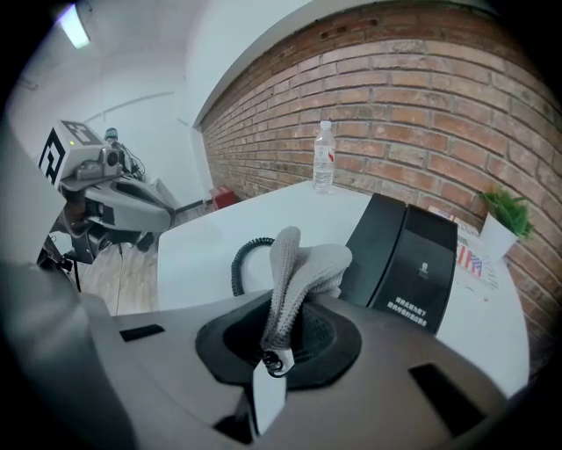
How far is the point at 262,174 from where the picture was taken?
89.8cm

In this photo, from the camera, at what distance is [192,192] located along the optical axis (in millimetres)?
2226

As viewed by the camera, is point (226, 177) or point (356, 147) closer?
point (356, 147)

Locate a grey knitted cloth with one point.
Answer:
(299, 263)

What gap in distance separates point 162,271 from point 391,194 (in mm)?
632

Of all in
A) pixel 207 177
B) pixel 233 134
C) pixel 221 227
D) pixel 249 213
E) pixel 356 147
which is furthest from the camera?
pixel 207 177

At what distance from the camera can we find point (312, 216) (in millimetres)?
322

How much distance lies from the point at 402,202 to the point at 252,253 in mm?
235

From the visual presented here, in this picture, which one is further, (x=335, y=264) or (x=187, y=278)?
(x=187, y=278)

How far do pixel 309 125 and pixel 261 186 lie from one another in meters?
0.578

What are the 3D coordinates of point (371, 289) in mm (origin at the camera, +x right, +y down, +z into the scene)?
(80, 60, 100)

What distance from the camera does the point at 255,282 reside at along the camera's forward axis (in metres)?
0.173

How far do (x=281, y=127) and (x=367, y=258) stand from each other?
2.365 feet

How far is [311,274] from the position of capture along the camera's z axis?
0.095m

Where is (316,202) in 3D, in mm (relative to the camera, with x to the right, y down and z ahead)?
(102, -64, 388)

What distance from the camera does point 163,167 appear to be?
5.769 ft

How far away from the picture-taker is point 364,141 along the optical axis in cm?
35.8

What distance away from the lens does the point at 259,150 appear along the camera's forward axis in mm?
826
